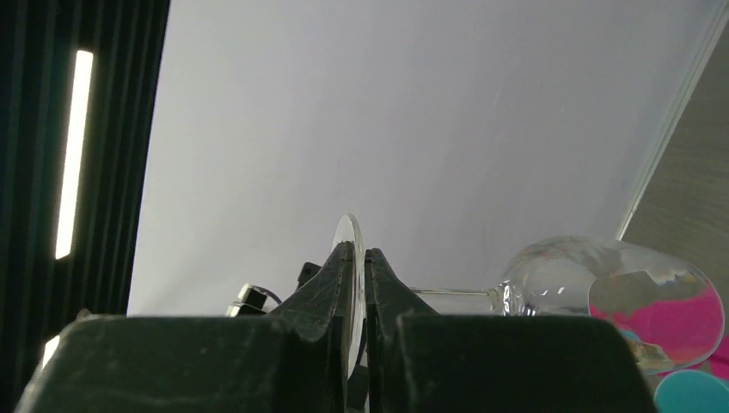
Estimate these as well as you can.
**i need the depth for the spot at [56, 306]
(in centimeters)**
The spot at [56, 306] sits about 209 cm away.

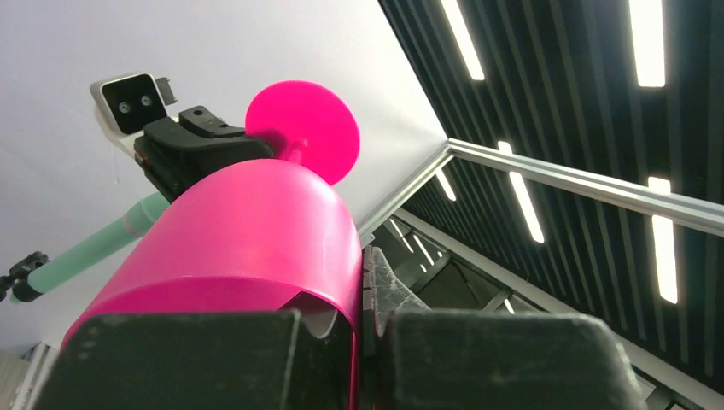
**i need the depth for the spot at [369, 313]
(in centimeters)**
The spot at [369, 313] sits about 8 cm away.

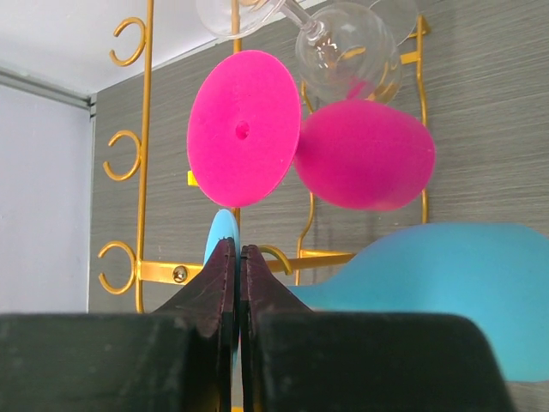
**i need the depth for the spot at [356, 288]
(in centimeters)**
The spot at [356, 288] sits about 17 cm away.

